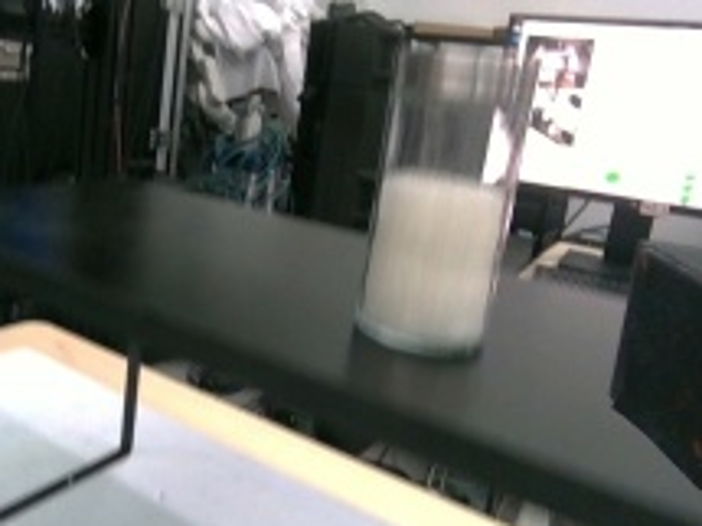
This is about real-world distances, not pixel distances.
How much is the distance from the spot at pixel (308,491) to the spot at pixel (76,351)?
~33.9 centimetres

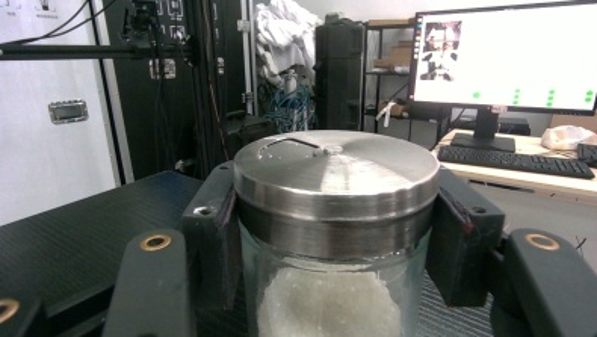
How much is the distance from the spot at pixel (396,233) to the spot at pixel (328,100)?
~230.1 centimetres

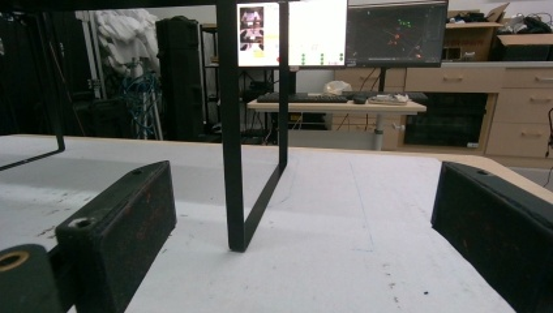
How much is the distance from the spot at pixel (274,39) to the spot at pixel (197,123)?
~129.8 centimetres

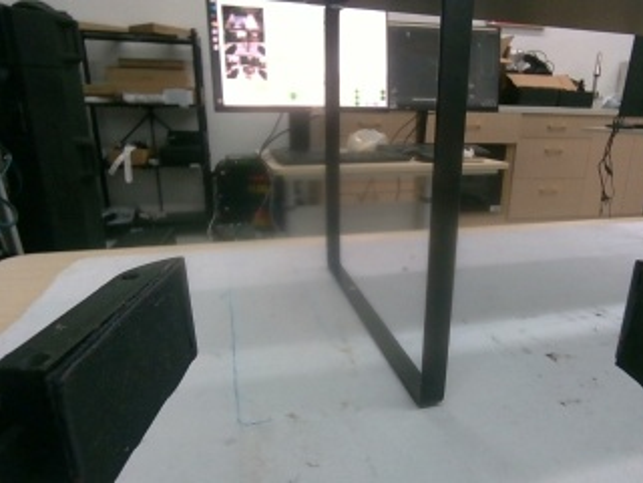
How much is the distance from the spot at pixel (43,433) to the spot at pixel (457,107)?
~18.9 centimetres

